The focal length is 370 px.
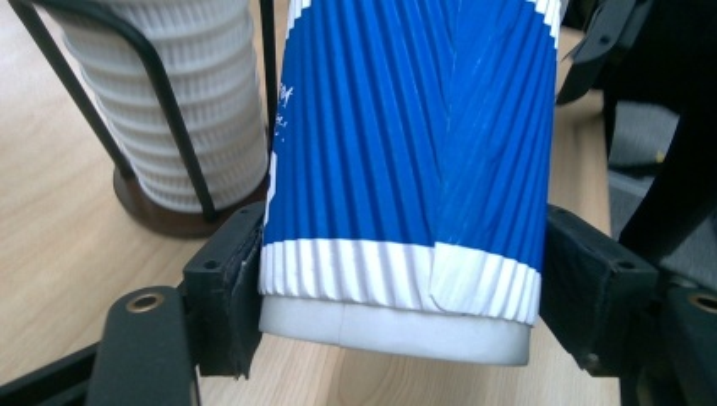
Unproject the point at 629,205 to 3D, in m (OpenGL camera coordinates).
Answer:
(0.850, -0.007, -1.143)

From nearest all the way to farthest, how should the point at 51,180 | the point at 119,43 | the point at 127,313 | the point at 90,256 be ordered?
the point at 127,313 < the point at 119,43 < the point at 90,256 < the point at 51,180

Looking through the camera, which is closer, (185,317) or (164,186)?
(185,317)

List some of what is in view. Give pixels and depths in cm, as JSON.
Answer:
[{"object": "cup", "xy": [406, 159], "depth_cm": 5.8}]

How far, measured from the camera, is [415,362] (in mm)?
187

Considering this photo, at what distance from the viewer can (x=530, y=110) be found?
0.063 metres

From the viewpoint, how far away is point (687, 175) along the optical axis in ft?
1.275

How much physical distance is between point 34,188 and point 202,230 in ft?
0.374

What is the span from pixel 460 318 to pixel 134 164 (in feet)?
0.648

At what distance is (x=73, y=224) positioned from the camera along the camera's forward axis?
0.698 feet

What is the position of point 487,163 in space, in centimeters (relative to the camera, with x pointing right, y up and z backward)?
(2.1, 0.6, -5.9)

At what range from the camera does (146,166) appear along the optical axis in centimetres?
19.0

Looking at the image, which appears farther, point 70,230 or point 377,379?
point 70,230

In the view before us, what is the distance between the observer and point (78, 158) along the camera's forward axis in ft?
0.798

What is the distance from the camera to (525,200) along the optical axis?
0.063 m

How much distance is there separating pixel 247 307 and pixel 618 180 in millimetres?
1444

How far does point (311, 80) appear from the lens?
0.064 metres

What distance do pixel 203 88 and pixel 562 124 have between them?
30.4 centimetres
